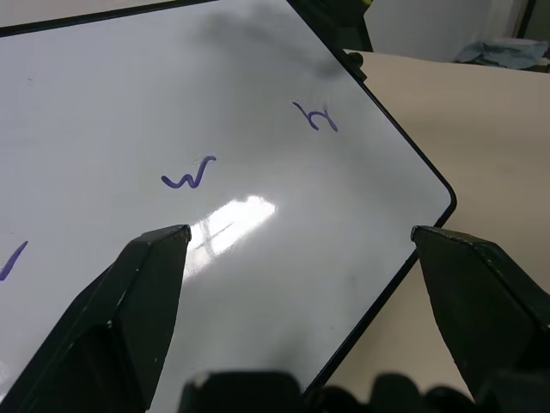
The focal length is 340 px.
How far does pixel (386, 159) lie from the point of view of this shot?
8.8 inches
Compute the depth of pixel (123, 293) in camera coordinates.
2.5 inches
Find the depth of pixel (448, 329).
3.4 inches
